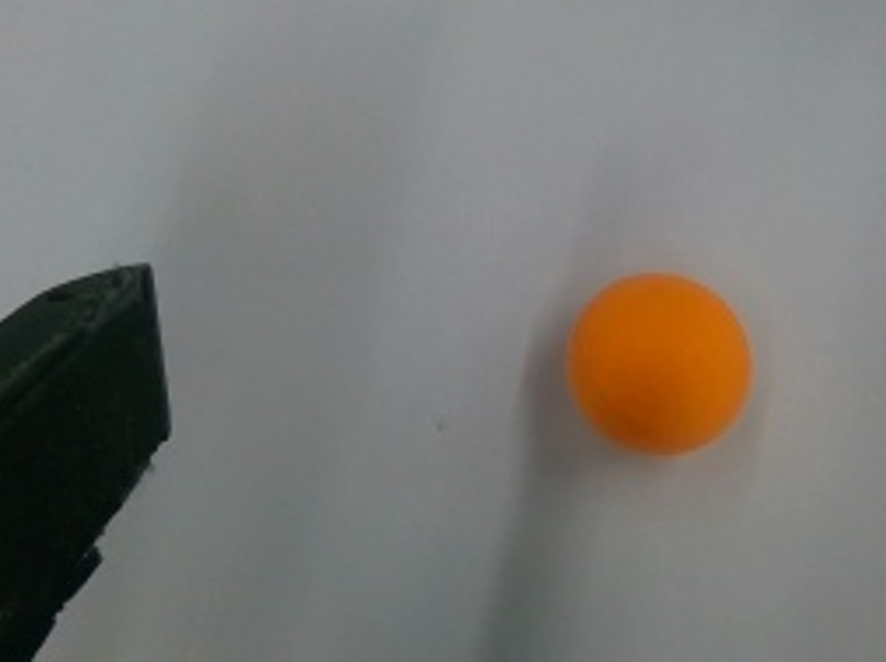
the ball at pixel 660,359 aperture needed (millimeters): 39
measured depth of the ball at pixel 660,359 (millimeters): 157
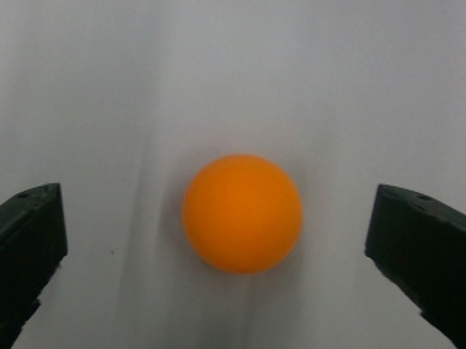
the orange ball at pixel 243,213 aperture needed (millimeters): 38
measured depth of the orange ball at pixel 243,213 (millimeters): 94
